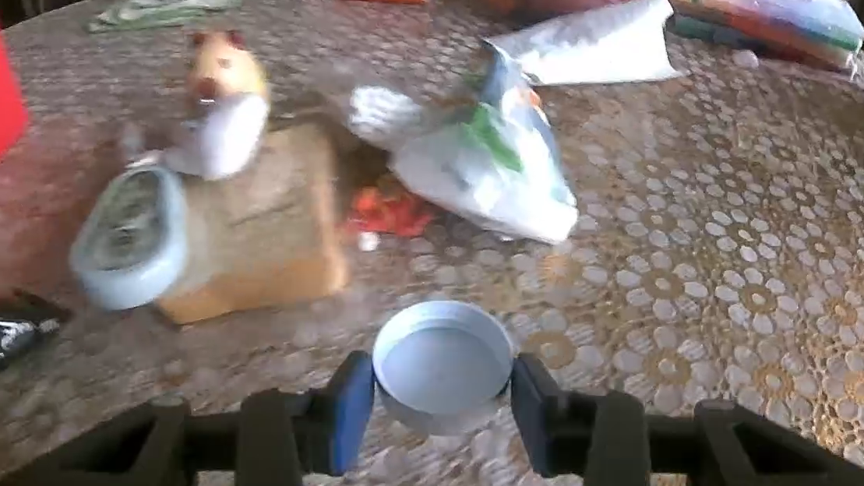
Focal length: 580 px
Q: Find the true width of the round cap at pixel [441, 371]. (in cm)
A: 3.6 centimeters
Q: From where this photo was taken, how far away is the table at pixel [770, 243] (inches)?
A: 10.9 inches
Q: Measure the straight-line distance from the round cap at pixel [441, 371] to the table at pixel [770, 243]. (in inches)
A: 8.6 inches
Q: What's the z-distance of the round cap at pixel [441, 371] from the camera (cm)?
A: 14.7 centimeters
